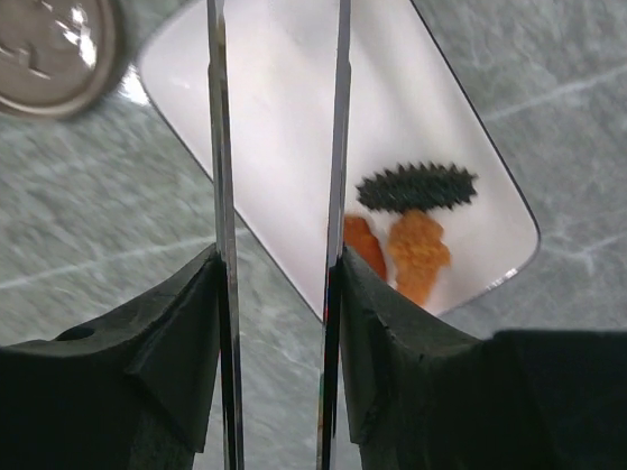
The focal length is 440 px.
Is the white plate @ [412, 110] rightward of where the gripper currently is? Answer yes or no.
yes
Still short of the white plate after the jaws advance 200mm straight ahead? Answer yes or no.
no
